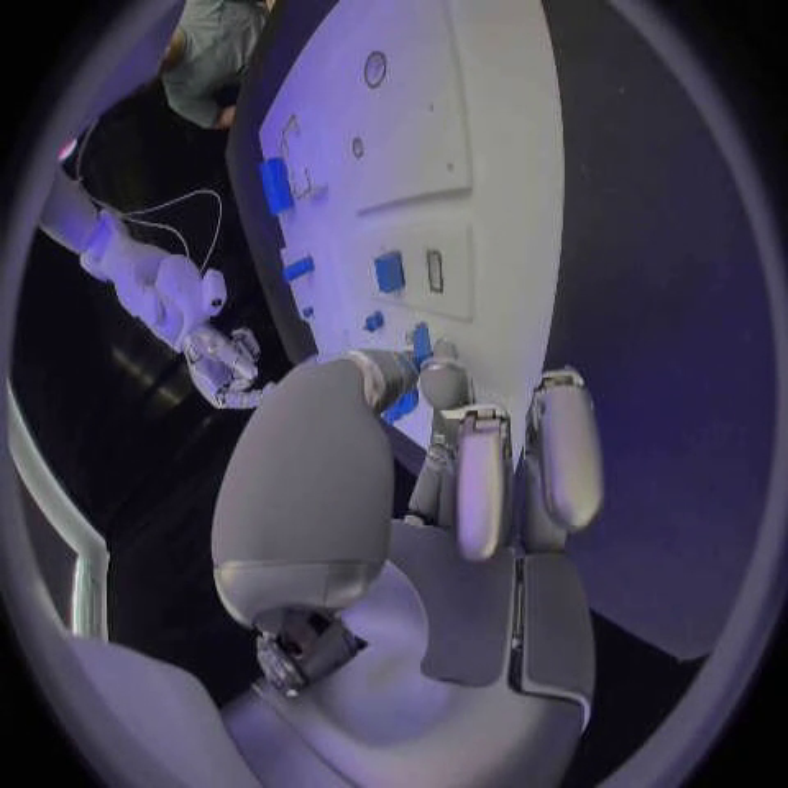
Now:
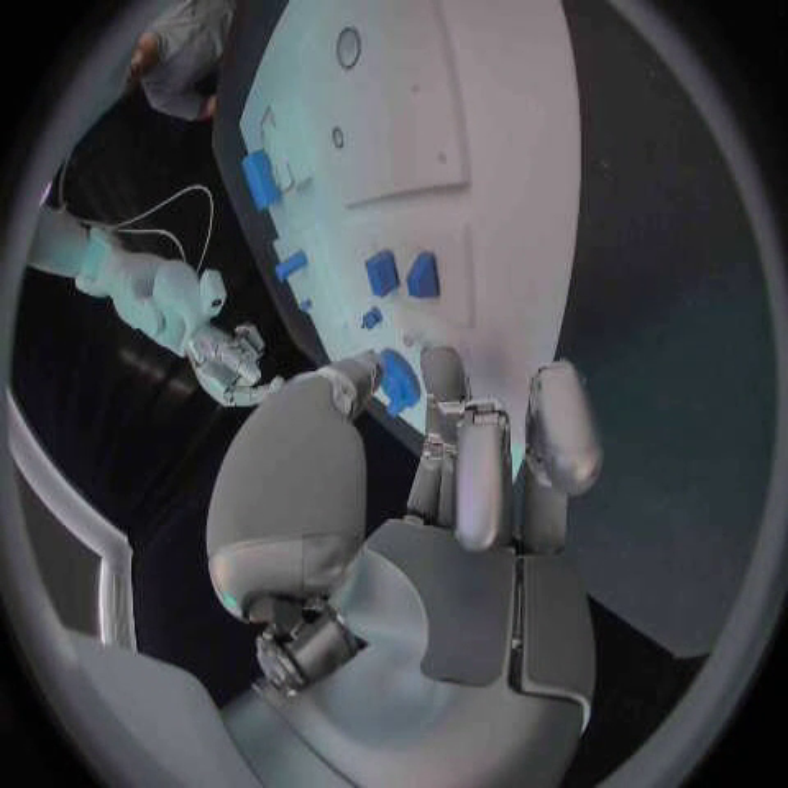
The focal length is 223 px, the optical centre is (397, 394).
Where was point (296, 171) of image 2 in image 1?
[313, 177]
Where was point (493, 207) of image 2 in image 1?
[491, 212]
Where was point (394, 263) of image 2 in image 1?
[401, 263]
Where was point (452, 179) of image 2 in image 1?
[456, 185]
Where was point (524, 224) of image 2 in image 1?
[518, 225]
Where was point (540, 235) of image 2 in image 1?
[532, 235]
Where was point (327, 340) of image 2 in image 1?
[325, 347]
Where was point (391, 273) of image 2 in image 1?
[397, 273]
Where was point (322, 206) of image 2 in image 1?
[334, 211]
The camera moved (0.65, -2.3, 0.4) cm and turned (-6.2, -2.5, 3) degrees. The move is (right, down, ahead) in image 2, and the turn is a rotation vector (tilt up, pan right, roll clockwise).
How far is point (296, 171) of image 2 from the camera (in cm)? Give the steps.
Same point in image 1: (313, 177)
Lens distortion: too large to triangulate
Estimated depth ≈ 14.8 cm
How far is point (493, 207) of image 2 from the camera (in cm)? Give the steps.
Same point in image 1: (491, 212)
Lens distortion: too large to triangulate
Estimated depth ≈ 8.6 cm
